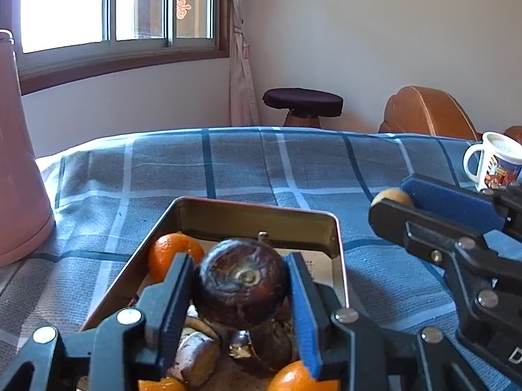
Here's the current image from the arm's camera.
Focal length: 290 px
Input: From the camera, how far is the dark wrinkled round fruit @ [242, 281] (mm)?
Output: 105 mm.
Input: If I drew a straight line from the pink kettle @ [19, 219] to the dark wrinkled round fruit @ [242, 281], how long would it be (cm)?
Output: 26 cm.
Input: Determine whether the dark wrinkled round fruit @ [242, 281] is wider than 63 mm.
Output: No.
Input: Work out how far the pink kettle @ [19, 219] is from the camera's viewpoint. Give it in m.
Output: 0.24 m.
